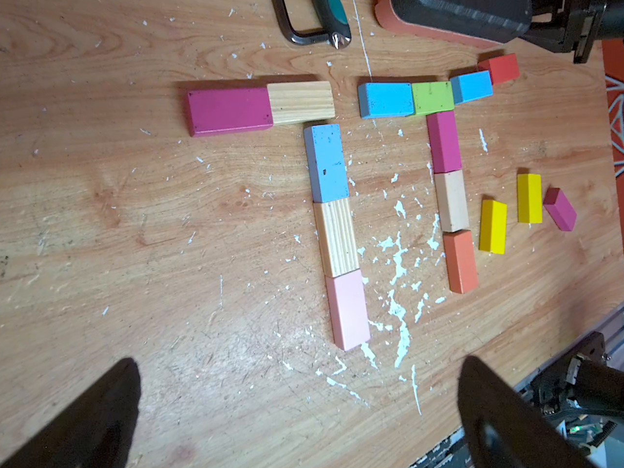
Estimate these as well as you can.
To line the gripper up with the blue block at (x=321, y=136), it needs to move 0.019 m to the right.
In tool coordinates, the vertical delta from the gripper's pointing axis to the blue block at (x=321, y=136) is 0.002 m up.
The gap between the jaw tips and the yellow block at (x=493, y=209) is about 0.368 m.
Measured sideways from the fingers, the position of the pale pink block at (x=344, y=288) is 0.039 m to the right.
